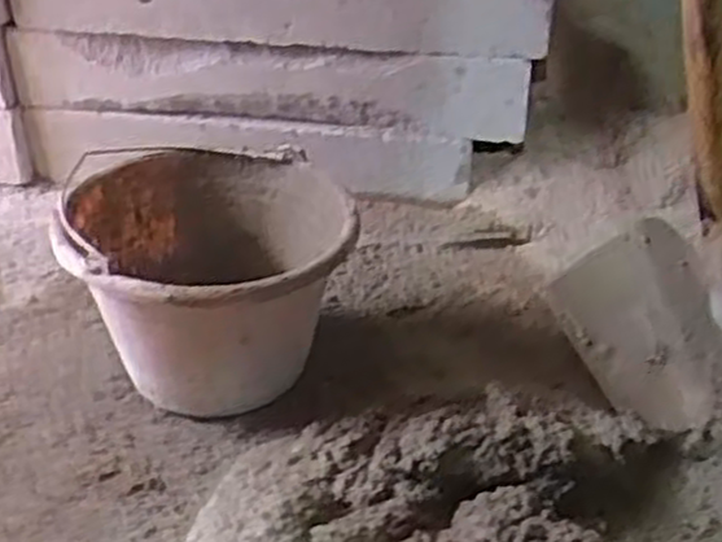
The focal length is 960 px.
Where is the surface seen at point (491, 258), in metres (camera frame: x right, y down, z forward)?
(0.149, -0.014, 1.092)

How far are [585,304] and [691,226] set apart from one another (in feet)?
0.41

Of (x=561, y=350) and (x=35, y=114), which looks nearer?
(x=561, y=350)

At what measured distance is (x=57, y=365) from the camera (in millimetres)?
905

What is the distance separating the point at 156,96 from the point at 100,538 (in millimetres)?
556

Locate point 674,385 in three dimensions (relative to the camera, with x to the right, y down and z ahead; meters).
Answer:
(0.274, 0.100, 0.834)

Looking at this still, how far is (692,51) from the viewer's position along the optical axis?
57.3cm

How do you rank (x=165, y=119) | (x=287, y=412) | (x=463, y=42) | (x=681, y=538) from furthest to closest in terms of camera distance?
(x=165, y=119) → (x=463, y=42) → (x=287, y=412) → (x=681, y=538)

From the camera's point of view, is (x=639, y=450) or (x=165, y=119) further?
(x=165, y=119)

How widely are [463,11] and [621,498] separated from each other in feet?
1.68

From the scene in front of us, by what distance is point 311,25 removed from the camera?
1.04 metres

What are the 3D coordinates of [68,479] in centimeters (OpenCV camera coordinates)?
(-23.6, 16.7, 77.7)

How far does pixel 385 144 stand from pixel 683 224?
1.108ft

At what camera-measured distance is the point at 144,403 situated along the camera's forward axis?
0.85 metres

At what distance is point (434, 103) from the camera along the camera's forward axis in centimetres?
104.9

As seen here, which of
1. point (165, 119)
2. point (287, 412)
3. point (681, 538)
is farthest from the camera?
point (165, 119)

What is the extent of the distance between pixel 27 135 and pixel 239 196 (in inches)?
14.81

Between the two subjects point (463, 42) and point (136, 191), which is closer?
point (136, 191)

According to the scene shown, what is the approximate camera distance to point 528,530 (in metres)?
0.63

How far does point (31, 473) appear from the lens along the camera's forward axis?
0.78m

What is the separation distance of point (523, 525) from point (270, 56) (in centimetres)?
62.6

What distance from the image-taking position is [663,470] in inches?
29.39

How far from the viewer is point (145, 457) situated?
2.633 feet
